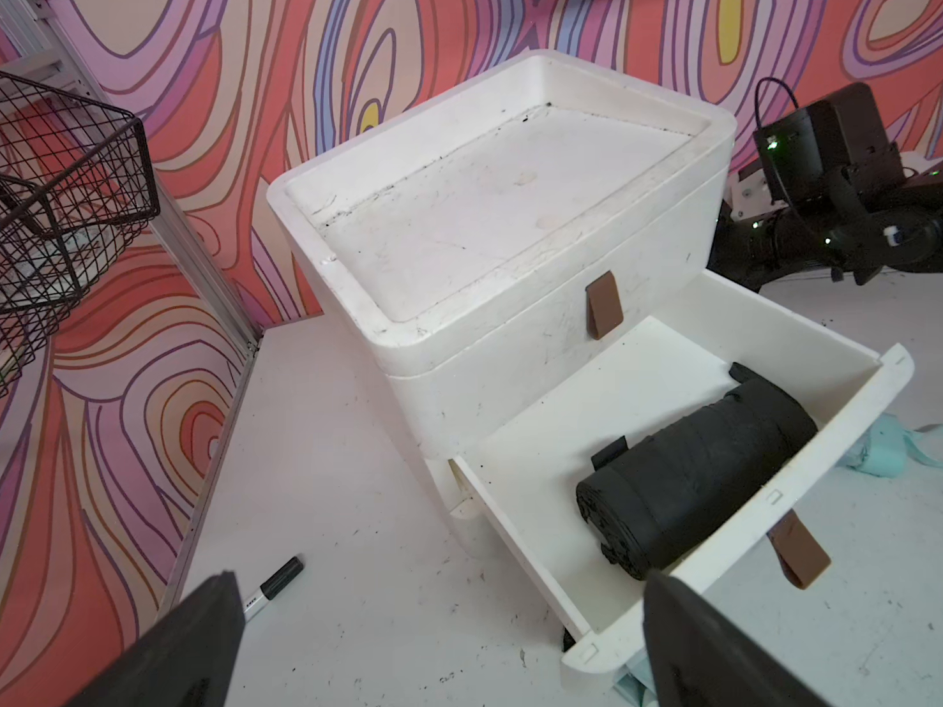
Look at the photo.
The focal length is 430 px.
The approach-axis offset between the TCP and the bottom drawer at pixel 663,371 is 25.2 cm.
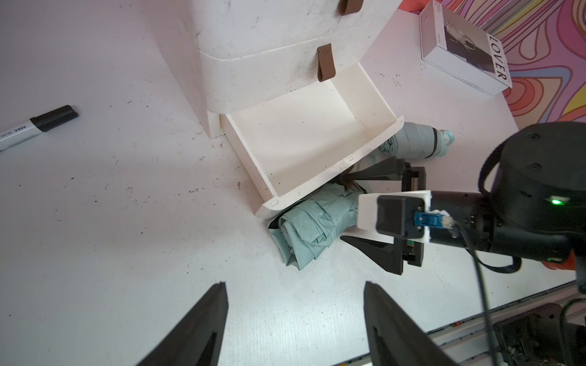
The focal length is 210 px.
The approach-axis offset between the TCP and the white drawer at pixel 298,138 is 27.6 cm.
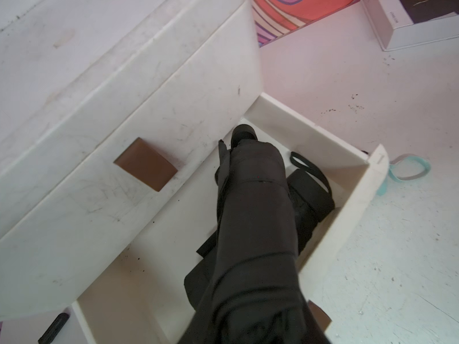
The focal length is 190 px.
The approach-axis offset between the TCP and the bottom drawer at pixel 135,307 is 5.1 cm.
